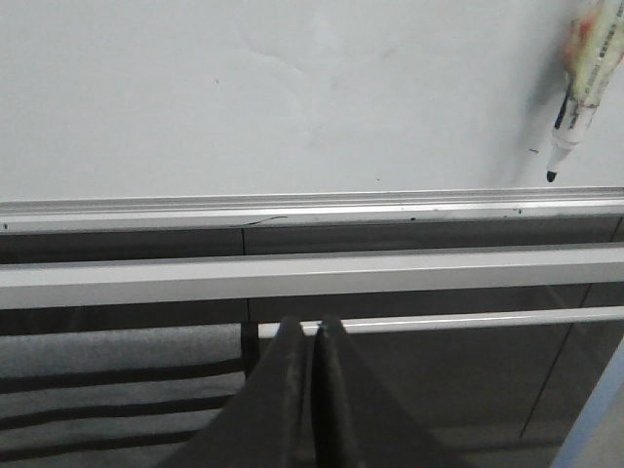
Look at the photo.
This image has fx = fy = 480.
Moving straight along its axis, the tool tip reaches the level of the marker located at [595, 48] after 12.8 centimeters.
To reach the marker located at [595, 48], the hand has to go right.
